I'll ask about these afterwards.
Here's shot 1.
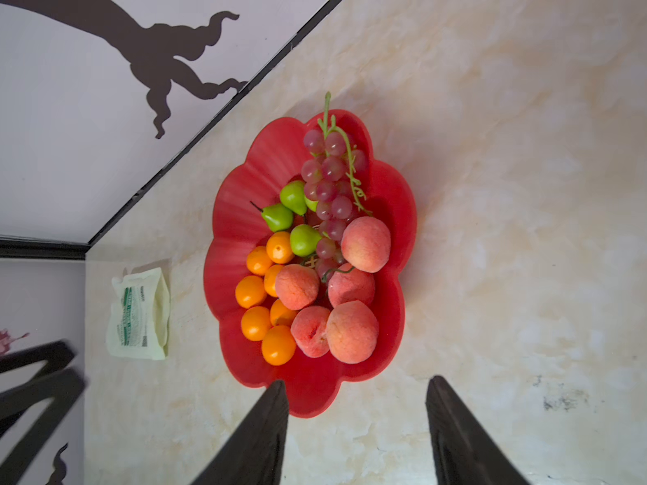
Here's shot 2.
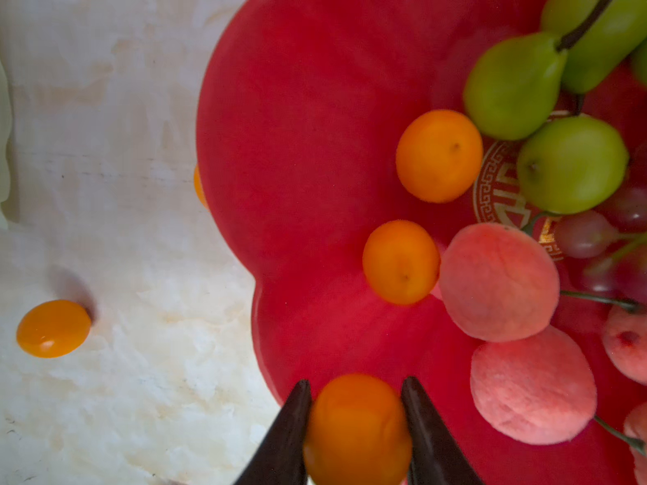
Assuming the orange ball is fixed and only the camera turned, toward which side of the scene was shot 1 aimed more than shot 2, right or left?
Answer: Right.
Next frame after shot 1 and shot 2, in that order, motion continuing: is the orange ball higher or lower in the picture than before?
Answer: Higher.
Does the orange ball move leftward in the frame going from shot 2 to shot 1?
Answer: Yes.
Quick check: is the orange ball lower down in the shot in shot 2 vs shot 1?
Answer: No.
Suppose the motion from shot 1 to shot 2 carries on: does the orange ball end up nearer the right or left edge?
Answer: Right.
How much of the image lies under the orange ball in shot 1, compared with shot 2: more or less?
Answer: Less.
